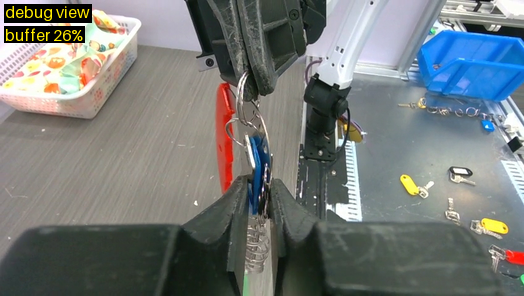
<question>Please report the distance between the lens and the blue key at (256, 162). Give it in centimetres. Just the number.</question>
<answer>12.9</answer>
